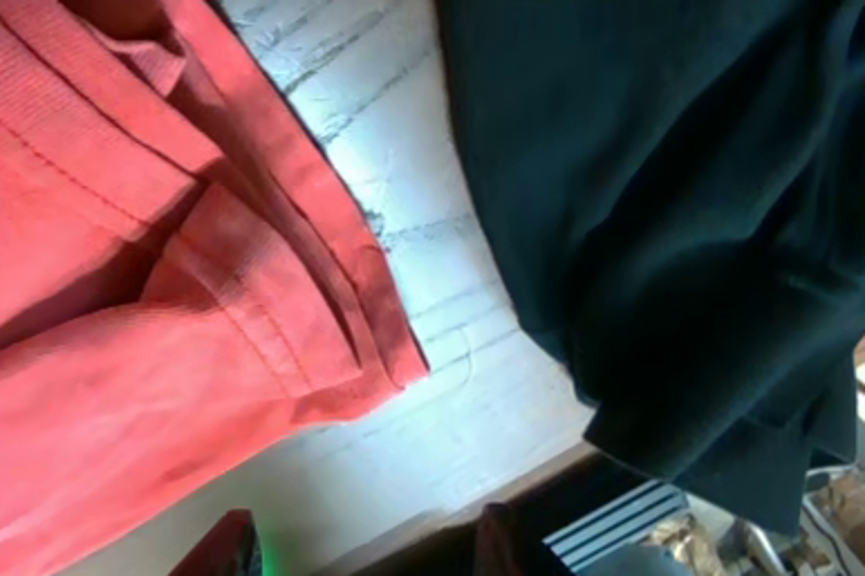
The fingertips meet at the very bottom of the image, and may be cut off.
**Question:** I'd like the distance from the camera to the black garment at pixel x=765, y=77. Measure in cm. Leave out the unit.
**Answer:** 15.2

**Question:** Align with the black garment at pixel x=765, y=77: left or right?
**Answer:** right

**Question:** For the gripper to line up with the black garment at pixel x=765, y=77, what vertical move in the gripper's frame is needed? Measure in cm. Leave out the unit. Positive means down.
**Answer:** -5.0

